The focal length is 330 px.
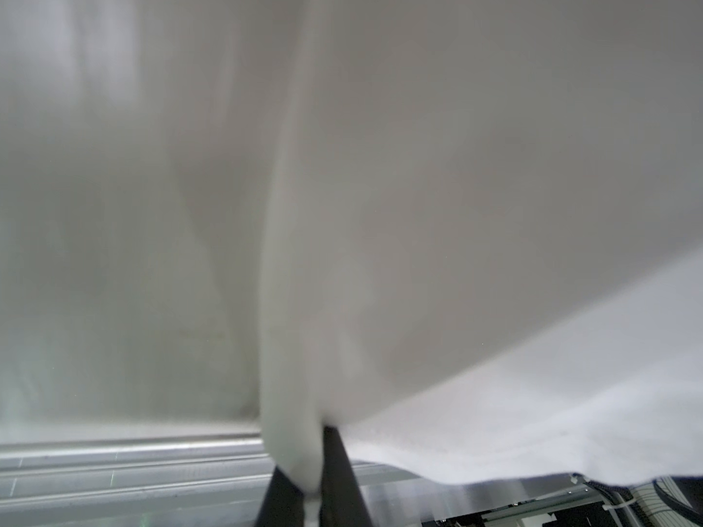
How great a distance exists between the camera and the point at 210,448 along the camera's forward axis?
97 mm

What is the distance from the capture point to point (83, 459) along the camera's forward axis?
3.17 inches

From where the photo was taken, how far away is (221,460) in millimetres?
104

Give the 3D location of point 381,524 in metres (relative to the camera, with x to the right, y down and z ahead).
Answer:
(0.017, 0.153, 0.211)

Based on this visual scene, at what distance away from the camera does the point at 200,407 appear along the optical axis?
0.277 ft

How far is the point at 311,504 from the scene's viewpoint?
86 millimetres

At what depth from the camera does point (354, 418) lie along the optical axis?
0.356ft

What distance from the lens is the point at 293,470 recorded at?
0.07m

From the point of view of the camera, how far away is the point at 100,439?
7.8 cm

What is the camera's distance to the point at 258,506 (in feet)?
0.48
